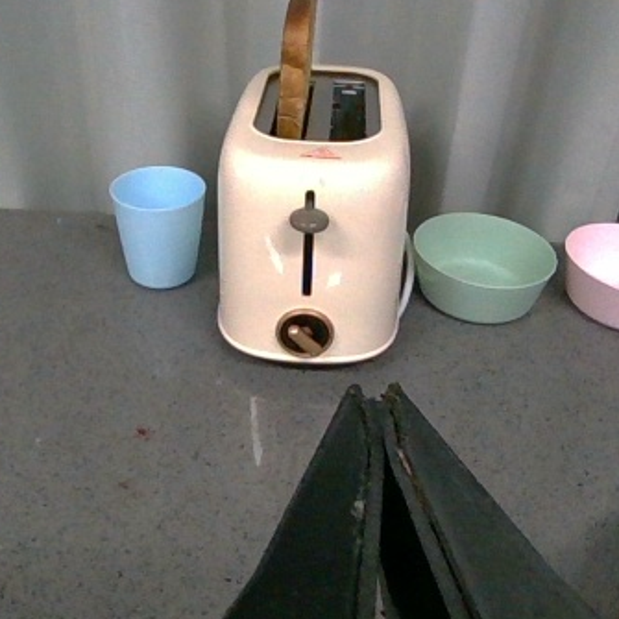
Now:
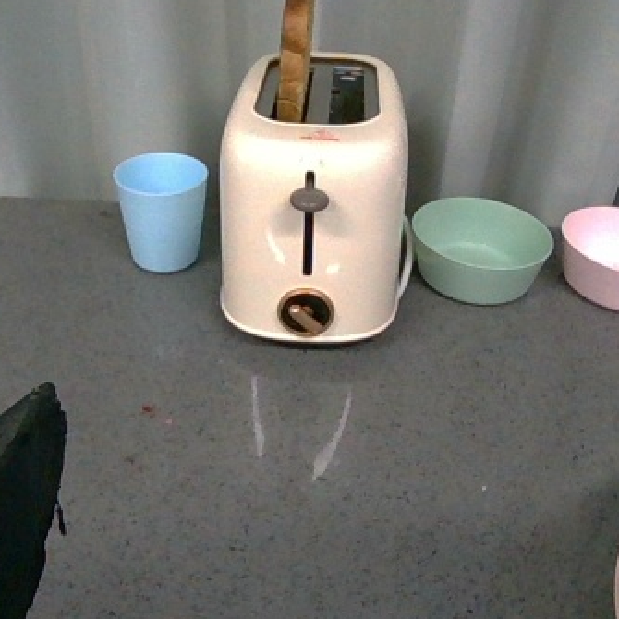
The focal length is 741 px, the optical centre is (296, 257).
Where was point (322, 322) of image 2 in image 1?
[321, 343]
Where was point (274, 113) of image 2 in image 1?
[273, 129]
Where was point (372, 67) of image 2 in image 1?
[373, 81]
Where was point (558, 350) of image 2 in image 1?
[562, 371]
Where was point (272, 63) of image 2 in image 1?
[272, 76]
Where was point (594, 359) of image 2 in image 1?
[598, 381]
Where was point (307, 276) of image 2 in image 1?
[306, 296]
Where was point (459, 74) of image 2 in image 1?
[461, 88]
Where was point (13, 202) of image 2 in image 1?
[8, 214]
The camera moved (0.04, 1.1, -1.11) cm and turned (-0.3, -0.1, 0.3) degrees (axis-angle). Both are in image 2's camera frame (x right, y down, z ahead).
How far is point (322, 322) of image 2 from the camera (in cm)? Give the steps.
In image 1: (321, 343)
Lens distortion: small
Without the rotation = (321, 343) rotated by (0.3, 0.1, -0.3) degrees = (323, 339)
Parallax in y = 339 - 322 = 17 px
Pixels from centre = 339 - 257 = 82 px
Depth = (focal length * move down - pixels from centre * move ahead) / parallax = (741 * 1.1 - 82 * (-1.11)) / 17 = (815.1 - (-91.02)) / 17 = 906.12 / 17 = 53.3 cm
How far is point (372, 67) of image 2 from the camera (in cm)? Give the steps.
In image 1: (373, 81)
Lens distortion: small
Without the rotation = (373, 81) rotated by (0.3, 0.1, -0.3) degrees = (373, 76)
Parallax in y = 76 - 67 = 9 px, too small to triangulate
Depth ~ 63.9 cm
